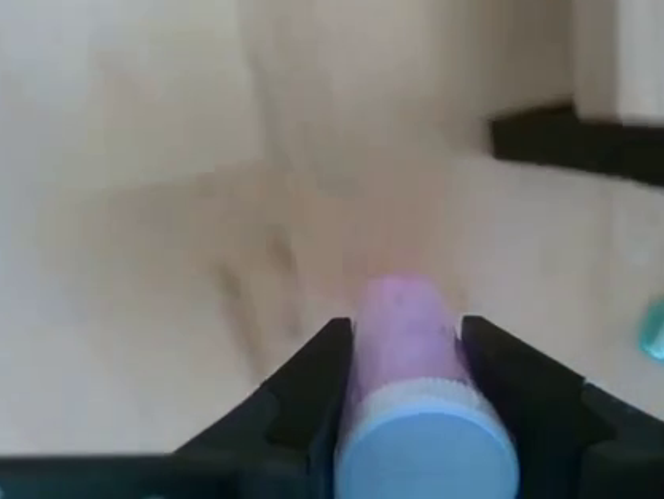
How far is pixel (x=553, y=29) from me, looking through this camera? -> 126mm
Does pixel (x=540, y=263) or pixel (x=583, y=86) sit farther from the camera? -> pixel (x=540, y=263)
Check whether the distance from the camera to pixel (x=11, y=247) is below 200mm. Write 1 for yes and 0 for no. -> 1
Let me check the distance from pixel (x=583, y=86) to pixel (x=596, y=416). -> 59mm
